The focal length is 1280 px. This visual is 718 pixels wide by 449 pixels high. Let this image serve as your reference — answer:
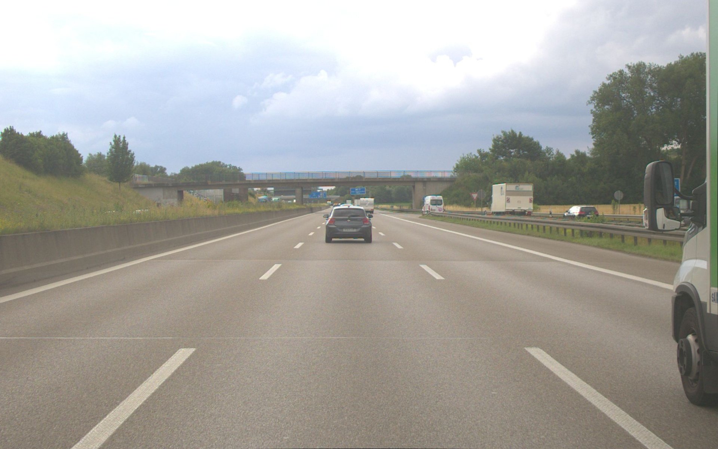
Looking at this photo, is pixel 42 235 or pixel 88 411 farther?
pixel 42 235

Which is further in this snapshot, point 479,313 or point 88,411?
point 479,313

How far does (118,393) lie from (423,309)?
27.5 ft

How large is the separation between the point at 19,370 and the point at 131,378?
118 centimetres

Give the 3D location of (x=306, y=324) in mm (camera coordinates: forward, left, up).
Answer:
(15750, 613, -1271)

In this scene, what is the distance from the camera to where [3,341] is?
13788mm

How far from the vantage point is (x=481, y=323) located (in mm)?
15881

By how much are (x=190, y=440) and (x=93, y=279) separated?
16792 mm

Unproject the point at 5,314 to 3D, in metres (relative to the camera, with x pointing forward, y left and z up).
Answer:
(16.91, 4.63, -1.24)

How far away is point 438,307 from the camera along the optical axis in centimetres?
1832

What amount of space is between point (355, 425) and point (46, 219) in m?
22.0

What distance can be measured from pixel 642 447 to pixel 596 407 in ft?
5.10

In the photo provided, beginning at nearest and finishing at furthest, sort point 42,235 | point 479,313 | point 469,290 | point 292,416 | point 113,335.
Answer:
point 292,416
point 113,335
point 479,313
point 469,290
point 42,235

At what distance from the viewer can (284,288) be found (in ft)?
72.9

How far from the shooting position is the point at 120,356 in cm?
1254

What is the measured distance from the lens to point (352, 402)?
9694 mm

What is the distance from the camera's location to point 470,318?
54.2 feet

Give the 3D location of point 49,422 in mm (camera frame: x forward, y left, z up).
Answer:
(8710, 2084, -1368)

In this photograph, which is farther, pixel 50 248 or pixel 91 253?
pixel 91 253

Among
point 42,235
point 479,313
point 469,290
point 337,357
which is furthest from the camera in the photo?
point 42,235

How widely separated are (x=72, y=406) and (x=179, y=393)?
3.06 feet

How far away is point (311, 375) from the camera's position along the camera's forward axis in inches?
441

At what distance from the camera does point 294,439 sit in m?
8.12
